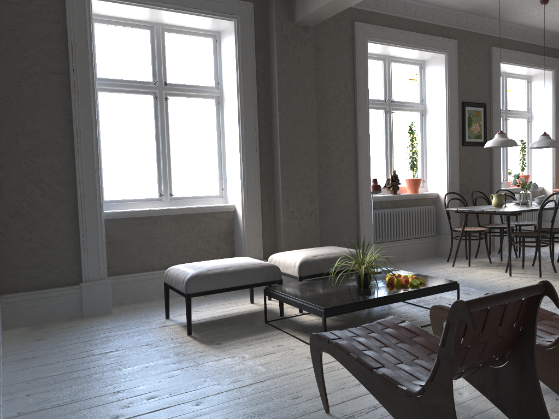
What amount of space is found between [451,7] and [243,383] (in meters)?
5.54

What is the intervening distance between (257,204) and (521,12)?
15.0 feet

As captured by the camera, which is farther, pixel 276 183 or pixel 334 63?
pixel 334 63

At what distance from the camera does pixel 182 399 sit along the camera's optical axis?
2.58 metres

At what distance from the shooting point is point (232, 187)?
5.21 meters

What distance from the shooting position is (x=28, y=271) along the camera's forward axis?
162 inches

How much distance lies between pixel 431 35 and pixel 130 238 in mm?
4547

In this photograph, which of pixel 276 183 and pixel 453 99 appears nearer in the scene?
pixel 276 183

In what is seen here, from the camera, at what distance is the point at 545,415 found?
6.11 ft

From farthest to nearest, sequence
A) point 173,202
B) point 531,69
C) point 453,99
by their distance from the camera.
point 531,69
point 453,99
point 173,202

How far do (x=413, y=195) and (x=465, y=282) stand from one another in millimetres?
1722

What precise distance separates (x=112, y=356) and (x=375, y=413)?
1.85m

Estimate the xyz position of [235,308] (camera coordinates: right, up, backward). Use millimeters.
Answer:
(-391, -894, -4369)

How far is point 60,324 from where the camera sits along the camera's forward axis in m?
4.11

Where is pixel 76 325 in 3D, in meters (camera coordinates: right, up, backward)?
(-1.68, -0.96, -4.07)

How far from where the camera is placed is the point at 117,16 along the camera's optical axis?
471cm

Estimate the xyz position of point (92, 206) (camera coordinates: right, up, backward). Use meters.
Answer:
(-1.64, 0.03, -4.31)

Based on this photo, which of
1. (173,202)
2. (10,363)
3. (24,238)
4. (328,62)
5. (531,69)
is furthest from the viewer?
(531,69)

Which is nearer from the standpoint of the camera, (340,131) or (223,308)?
(223,308)

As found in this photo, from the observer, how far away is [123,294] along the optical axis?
4688 mm

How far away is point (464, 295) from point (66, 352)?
11.1 feet

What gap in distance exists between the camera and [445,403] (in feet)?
5.49

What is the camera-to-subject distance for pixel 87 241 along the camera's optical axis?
4.30 metres
